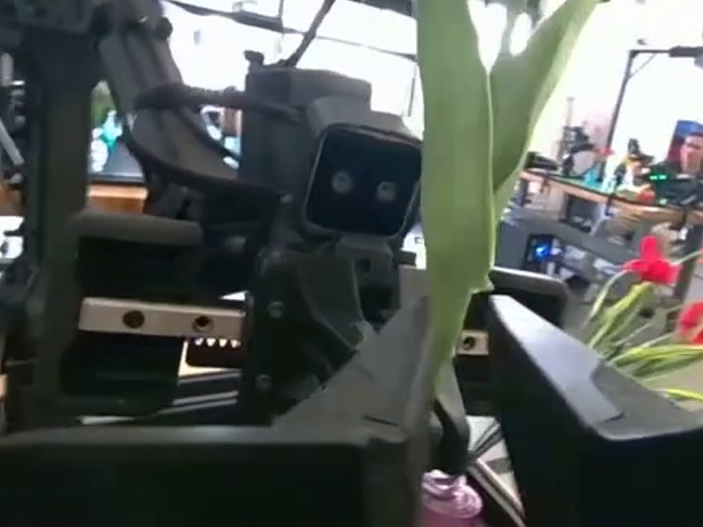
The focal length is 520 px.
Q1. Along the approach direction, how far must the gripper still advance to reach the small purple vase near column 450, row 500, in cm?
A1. around 20.7 centimeters

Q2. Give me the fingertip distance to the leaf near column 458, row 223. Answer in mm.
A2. around 21 millimeters

